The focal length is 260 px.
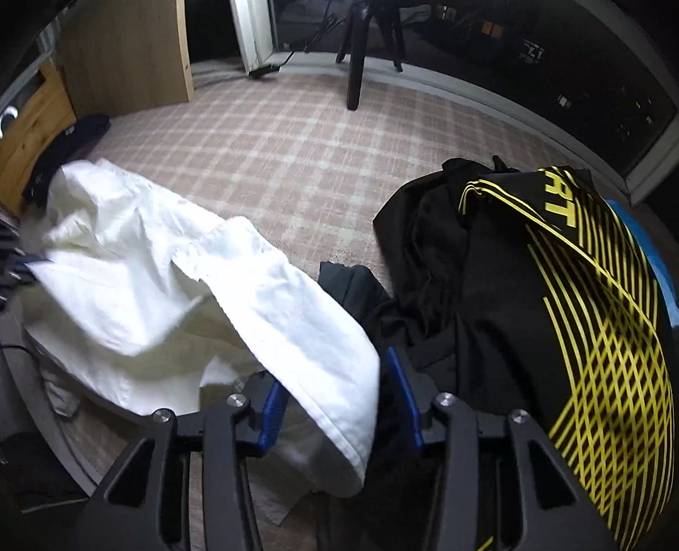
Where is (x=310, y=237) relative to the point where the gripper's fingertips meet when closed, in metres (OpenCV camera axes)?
(-0.029, -0.079, 0.103)

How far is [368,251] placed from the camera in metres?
0.228

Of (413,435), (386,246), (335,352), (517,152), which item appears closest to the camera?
(413,435)

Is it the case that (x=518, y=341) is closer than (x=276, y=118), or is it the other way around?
(x=518, y=341)

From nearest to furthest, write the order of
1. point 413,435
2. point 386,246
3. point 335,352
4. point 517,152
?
point 413,435, point 335,352, point 386,246, point 517,152

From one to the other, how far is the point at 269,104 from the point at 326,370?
0.392m

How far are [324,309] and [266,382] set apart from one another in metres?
0.046

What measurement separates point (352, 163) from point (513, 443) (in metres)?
0.282

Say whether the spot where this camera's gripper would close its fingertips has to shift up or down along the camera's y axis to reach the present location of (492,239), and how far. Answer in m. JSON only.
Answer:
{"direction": "up", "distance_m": 0.069}

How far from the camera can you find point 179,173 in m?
0.268

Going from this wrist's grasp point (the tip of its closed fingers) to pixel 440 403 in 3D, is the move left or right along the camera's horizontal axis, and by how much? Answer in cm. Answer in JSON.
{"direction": "right", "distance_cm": 3.0}

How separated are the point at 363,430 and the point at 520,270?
131mm

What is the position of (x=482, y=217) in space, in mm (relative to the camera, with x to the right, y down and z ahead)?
(112, -53, 180)

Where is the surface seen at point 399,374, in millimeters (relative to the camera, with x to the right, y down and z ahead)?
(22, 34, 93)

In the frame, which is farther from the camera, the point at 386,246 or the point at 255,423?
the point at 386,246

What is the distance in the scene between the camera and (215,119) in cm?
30.8

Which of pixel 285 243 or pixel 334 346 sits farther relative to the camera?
pixel 285 243

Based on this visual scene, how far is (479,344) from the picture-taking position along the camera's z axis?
126 millimetres

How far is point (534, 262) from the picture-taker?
130mm

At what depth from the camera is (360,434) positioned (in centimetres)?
9.6

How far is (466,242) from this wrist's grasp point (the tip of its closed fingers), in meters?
0.140

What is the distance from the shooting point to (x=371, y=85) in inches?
13.27

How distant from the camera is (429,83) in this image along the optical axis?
13.28 inches

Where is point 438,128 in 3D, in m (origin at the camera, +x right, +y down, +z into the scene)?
(0.135, -0.217, 0.297)

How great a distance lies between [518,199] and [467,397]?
5.24 inches

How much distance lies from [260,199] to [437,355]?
219 millimetres

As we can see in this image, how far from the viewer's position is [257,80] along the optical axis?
1.154 feet
